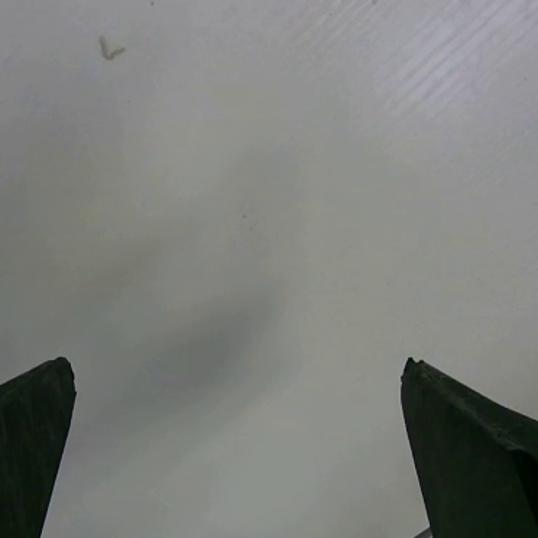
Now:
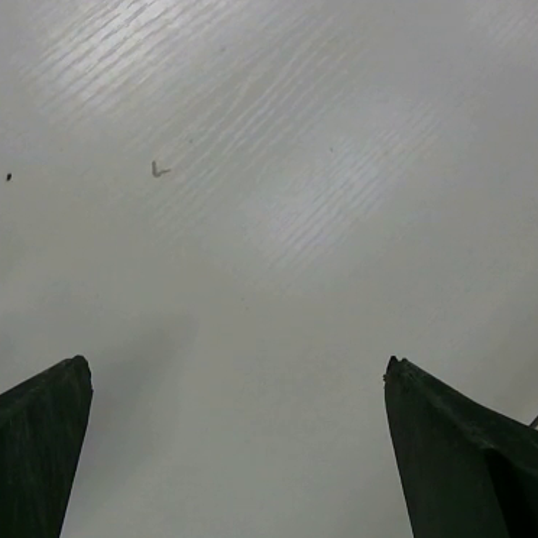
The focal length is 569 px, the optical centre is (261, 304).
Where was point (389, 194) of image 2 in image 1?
[464, 63]
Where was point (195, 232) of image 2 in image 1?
[171, 130]
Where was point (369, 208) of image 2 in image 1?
[430, 86]
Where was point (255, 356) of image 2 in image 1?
[265, 282]
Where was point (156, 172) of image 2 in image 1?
[108, 53]
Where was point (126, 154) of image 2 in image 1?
[60, 28]
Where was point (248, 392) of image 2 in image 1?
[258, 322]
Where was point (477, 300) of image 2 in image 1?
out of view
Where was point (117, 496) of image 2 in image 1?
[113, 422]
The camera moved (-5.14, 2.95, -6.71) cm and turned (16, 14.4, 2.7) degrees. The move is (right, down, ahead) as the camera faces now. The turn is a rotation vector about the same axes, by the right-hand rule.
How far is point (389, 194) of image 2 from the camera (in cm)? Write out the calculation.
In image 1: (464, 63)
Lens distortion: small
Corrected for the turn = (464, 63) rotated by (-16, -14.4, -2.7) degrees = (297, 238)
Shift in x = 297 - 389 = -92 px
Pixels from centre = 297 - 261 = 36 px
Depth = (focal length · move right - pixels from centre · move ahead) / shift = (569 · (-5.14) - 36 · (-6.71)) / (-92) = (-2924.66 - (-241.56)) / (-92) = -2683.1 / (-92) = 29.2 cm
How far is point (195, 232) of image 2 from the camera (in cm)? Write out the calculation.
In image 1: (171, 130)
Lens distortion: small
Corrected for the turn = (171, 130) rotated by (-16, -14.4, -2.7) degrees = (17, 296)
Shift in x = 17 - 195 = -178 px
Pixels from centre = 17 - 261 = -244 px
Depth = (focal length · move right - pixels from centre · move ahead) / shift = (569 · (-5.14) - (-244) · (-6.71)) / (-178) = (-2924.66 - 1637.24) / (-178) = -4561.9 / (-178) = 25.6 cm
